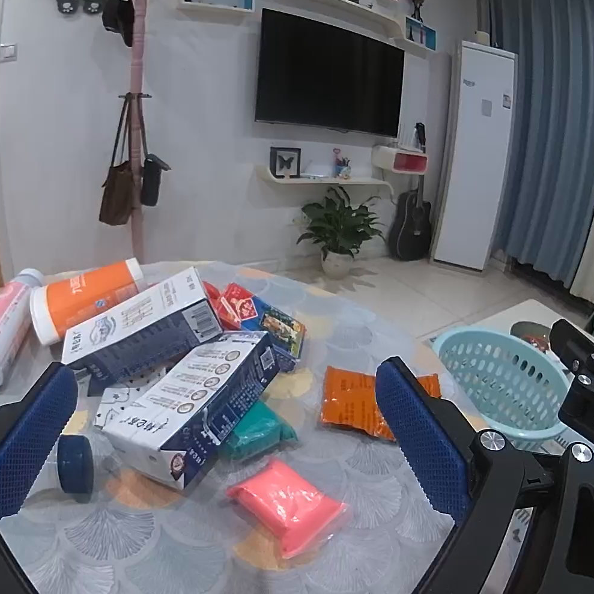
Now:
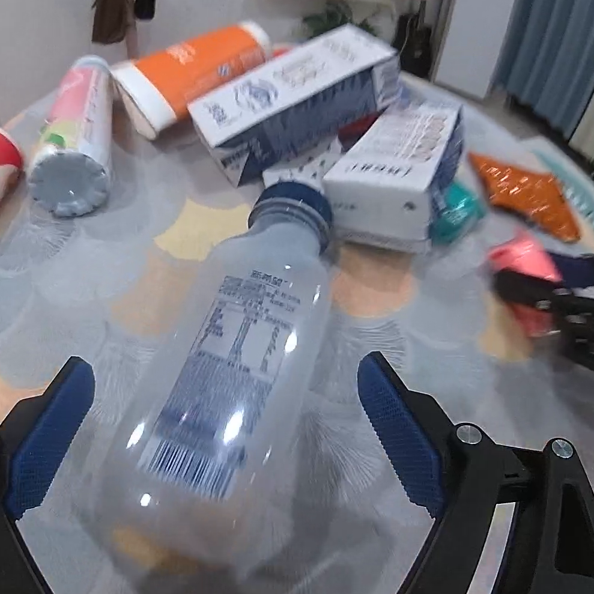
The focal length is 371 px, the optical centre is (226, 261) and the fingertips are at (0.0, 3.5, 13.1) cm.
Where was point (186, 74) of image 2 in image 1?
[73, 303]
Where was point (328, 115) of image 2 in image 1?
[154, 348]
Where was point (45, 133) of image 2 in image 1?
out of view
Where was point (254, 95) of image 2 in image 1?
[101, 329]
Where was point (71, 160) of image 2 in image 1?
out of view
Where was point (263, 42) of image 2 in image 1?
[138, 279]
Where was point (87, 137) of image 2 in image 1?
out of view
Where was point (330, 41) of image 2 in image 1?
[166, 284]
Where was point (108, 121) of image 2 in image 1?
[14, 330]
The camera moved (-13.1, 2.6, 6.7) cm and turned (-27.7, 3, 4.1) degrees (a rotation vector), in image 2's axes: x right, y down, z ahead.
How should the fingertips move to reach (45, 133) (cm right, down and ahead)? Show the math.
Match in image 1: out of view, so can't triangulate
Depth: about 19.2 cm
Right of the camera: about -10.8 cm
Down from the camera: about -7.6 cm
Offset = (right, down, depth) - fingertips = (-10.8, -7.6, 19.2) - (0.0, 3.5, 13.1) = (-10.8, -11.1, 6.1) cm
Between the fingers? no
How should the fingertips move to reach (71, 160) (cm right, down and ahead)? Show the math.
Match in image 1: out of view, so can't triangulate
Depth: about 18.1 cm
Right of the camera: about -8.3 cm
Down from the camera: about -5.4 cm
Offset = (right, down, depth) - fingertips = (-8.3, -5.4, 18.1) - (0.0, 3.5, 13.1) = (-8.3, -8.9, 5.0) cm
Between the fingers? no
